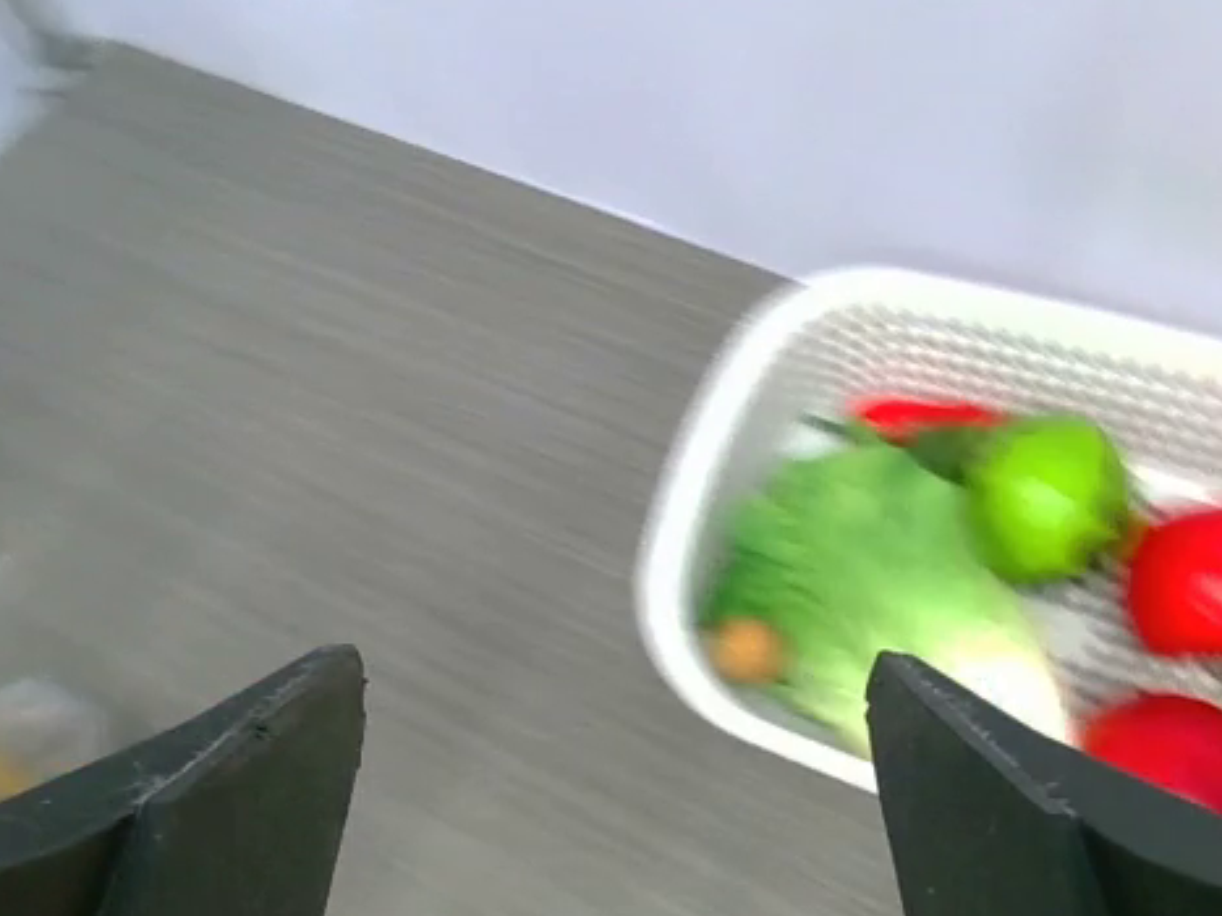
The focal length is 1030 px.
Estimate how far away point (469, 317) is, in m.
0.612
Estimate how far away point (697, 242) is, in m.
0.615
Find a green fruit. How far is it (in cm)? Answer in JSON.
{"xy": [1047, 475], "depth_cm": 43.3}
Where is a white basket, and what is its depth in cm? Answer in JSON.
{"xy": [1210, 420], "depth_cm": 48.2}
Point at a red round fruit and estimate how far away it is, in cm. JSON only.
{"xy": [1186, 747], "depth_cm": 40.2}
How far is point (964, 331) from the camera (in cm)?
49.3
